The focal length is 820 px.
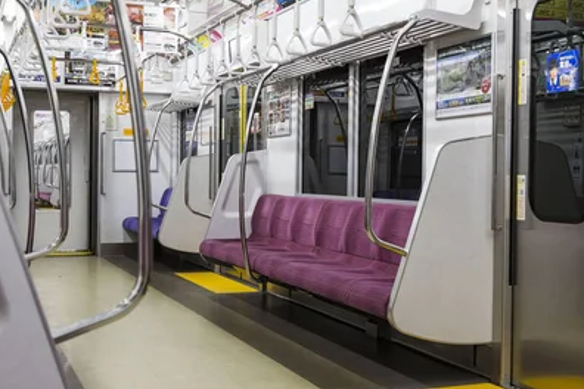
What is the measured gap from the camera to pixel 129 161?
11.0 m

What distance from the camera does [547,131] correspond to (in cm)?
408

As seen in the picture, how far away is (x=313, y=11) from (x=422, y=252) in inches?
131

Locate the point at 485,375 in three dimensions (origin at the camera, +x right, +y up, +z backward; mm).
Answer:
(1059, -986, -4470)

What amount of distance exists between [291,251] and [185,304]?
1187 mm

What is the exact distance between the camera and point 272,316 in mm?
6407

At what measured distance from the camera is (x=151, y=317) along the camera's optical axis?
20.8ft

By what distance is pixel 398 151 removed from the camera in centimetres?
561

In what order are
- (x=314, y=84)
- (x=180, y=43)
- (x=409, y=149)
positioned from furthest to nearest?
(x=180, y=43), (x=314, y=84), (x=409, y=149)

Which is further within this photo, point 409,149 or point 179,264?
point 179,264

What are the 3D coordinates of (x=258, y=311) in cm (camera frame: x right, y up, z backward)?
(-26, -94, -661)

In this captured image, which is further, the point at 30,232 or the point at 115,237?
the point at 115,237

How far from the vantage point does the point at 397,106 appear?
5660 millimetres

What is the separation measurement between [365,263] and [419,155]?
0.80 meters

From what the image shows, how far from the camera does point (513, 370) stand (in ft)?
14.1

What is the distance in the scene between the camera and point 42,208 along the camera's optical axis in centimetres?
1146

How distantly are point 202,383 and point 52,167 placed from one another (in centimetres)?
802

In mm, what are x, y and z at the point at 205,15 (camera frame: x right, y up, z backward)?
(-1140, 2372, -10951)

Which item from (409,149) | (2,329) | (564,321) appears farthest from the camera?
(409,149)

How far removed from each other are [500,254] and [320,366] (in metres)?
1.22

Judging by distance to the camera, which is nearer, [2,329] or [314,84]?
[2,329]

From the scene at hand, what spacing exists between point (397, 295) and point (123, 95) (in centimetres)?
699

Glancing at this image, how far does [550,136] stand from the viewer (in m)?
4.06
